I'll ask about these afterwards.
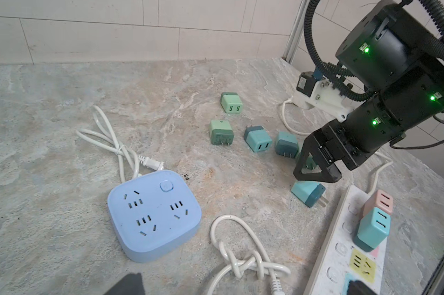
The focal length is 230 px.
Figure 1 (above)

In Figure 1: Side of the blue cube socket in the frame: right.
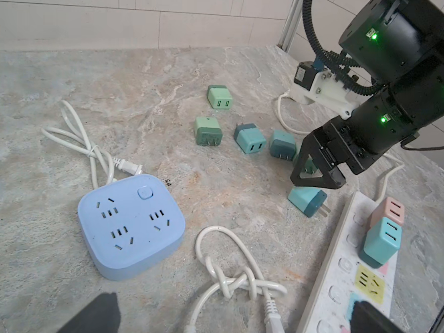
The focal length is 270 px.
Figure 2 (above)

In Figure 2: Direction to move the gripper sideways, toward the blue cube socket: right.
